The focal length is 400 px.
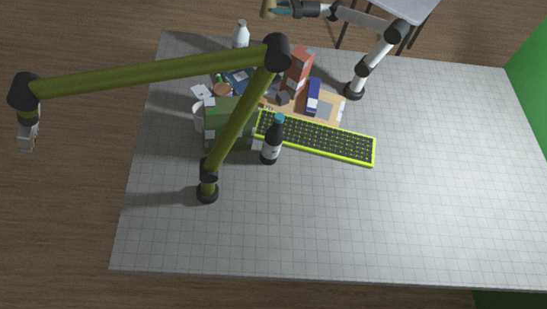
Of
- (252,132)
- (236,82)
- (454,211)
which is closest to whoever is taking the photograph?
(252,132)

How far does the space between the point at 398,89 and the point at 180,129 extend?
895mm

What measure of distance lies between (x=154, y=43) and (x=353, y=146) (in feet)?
5.370

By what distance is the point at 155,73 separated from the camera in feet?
2.494

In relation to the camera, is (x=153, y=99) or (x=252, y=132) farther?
(x=153, y=99)

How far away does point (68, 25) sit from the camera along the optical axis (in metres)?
2.475

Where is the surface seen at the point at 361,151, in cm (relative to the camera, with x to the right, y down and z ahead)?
(31.0, -1.3, 142.9)

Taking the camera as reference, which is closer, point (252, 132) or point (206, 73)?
point (206, 73)

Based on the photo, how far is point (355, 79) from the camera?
1519 millimetres

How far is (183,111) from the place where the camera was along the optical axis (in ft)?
4.668

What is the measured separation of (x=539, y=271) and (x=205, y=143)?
113.8 cm

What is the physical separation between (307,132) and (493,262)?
2.379ft

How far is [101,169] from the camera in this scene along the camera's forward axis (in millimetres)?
1981

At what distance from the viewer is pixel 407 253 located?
4.147 feet

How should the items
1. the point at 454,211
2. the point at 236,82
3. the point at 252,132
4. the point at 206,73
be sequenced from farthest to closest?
the point at 236,82, the point at 454,211, the point at 252,132, the point at 206,73

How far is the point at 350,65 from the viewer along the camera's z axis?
1.693m

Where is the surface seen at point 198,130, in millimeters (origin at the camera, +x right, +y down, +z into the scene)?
(-258, -83, 1376)

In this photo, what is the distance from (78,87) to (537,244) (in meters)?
1.444

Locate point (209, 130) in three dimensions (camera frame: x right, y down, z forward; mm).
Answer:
(-198, -74, 1235)

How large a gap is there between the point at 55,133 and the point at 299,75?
4.501 feet

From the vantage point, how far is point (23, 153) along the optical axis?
6.427 feet

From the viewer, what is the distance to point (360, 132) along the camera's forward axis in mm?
1499
